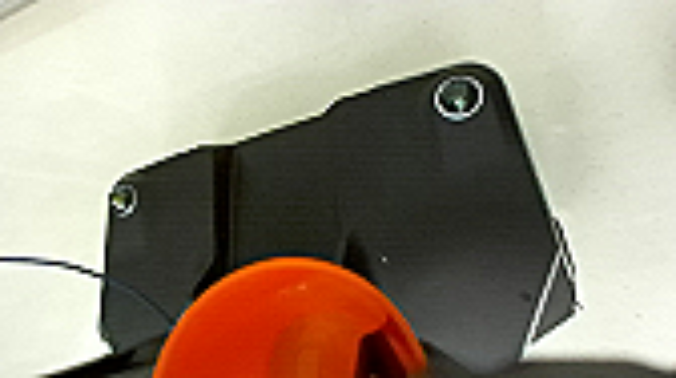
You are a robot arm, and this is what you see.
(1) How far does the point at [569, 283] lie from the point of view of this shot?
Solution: 380 mm
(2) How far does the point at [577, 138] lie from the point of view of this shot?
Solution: 636 mm
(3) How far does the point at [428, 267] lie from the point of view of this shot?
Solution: 406 mm
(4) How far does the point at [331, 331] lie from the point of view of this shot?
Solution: 133 mm
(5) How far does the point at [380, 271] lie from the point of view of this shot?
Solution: 422 mm
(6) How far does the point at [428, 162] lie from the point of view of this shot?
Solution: 433 mm
